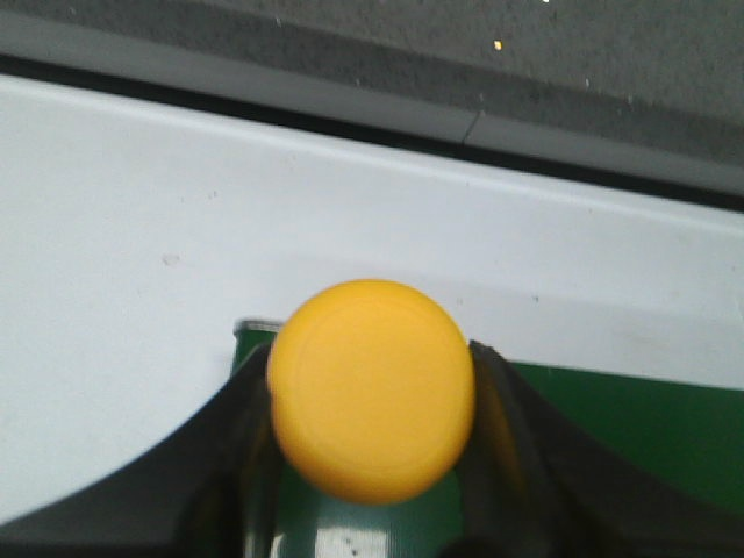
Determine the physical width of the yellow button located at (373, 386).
3.7 cm
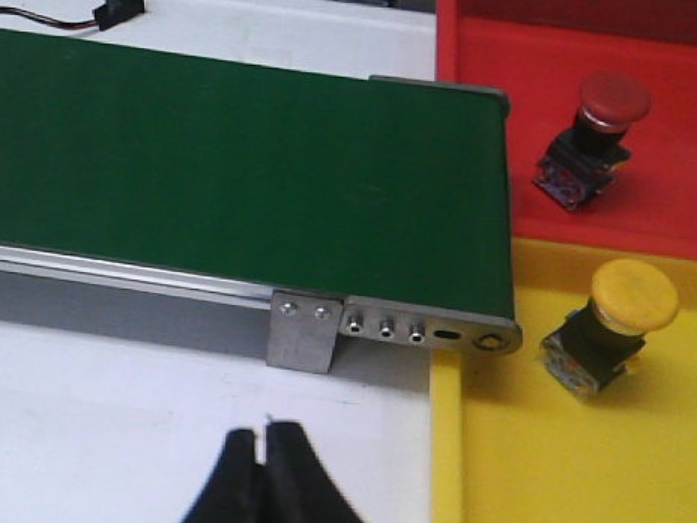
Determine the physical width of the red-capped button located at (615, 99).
3.5 cm
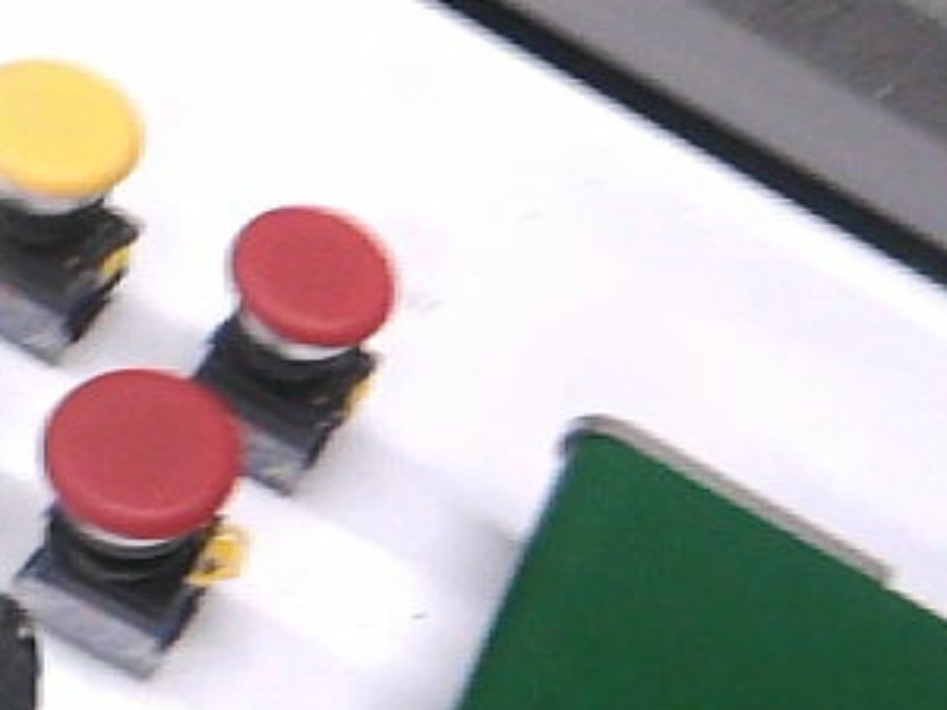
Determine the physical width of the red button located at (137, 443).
3.7 cm
